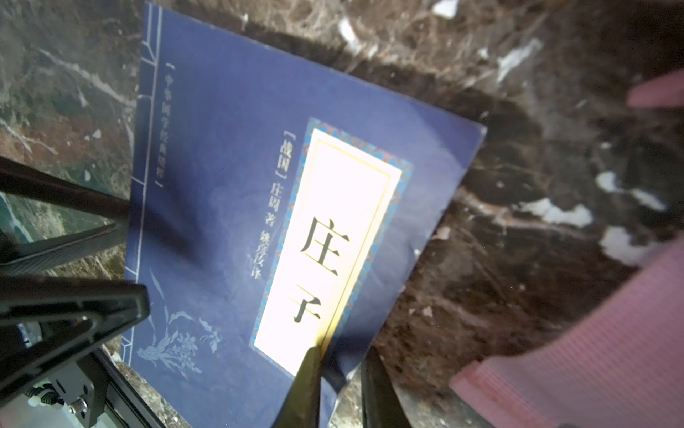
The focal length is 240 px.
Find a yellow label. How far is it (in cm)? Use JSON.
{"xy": [347, 184], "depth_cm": 7.6}
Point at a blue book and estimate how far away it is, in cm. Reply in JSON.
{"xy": [298, 173], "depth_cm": 8.1}
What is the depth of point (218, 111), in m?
0.088
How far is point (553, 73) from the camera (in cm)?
6.1
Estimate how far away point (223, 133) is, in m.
0.089
